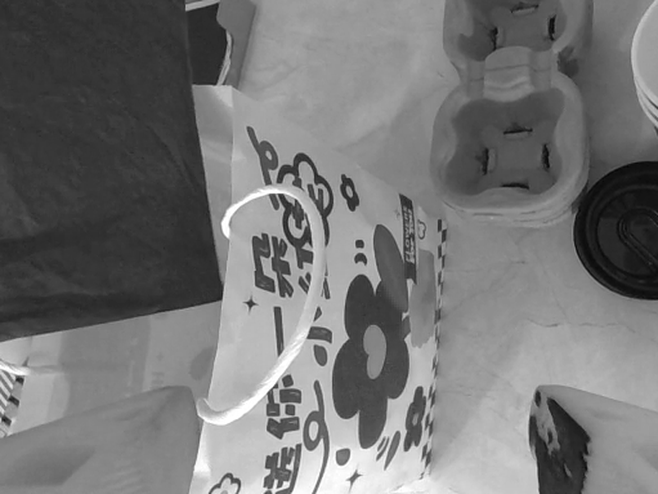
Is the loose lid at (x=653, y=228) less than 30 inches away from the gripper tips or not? Yep.
